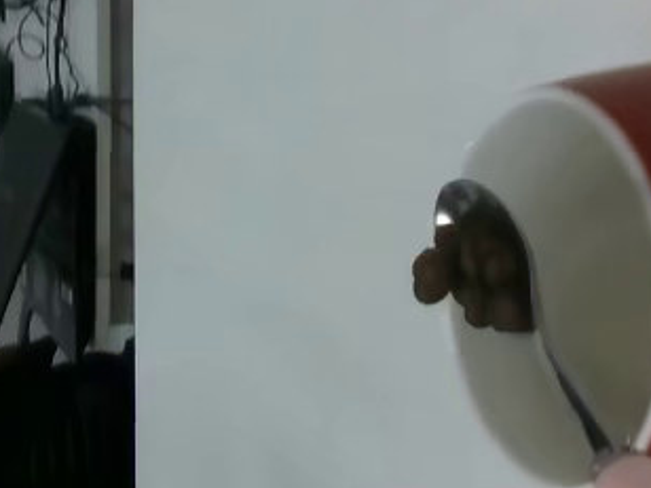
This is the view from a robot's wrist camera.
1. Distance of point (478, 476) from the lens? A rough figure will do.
Estimated at 18 inches.
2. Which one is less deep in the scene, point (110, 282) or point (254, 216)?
Point (254, 216) is closest.
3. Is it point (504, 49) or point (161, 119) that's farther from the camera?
Point (161, 119) is more distant.
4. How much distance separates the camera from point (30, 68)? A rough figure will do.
Approximately 63 inches.
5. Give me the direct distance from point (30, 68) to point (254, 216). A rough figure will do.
40 inches
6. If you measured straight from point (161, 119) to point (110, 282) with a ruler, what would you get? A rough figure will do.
Around 21 inches.
